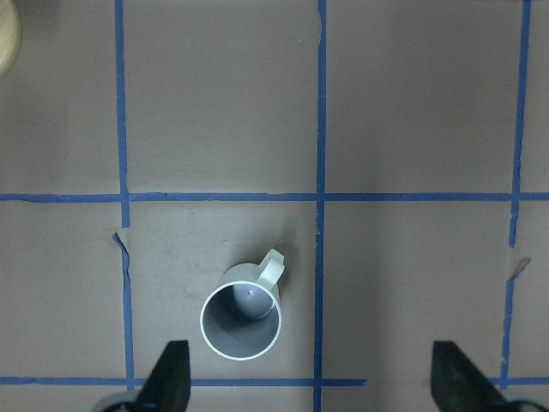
Operator: Let me know the depth of the point at [256, 289]. Measure in cm. Answer in JSON.
Robot: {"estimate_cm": 50.0}
Operator: I want to know how far the point at [15, 375] is from the camera. Measure in cm. Answer in JSON.
Robot: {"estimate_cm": 50.9}
Operator: From where this photo was taken, how far away is the point at [19, 14] (cm)? Answer in JSON.
Robot: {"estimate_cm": 46.4}
Operator: Measure the point at [15, 375] to the point at [6, 299], straight line. Measure in cm. Answer in JSON.
Robot: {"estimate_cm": 10.1}
Operator: How far from the camera would you say the point at [537, 186] is (cm)? Answer in JSON.
Robot: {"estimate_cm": 48.5}
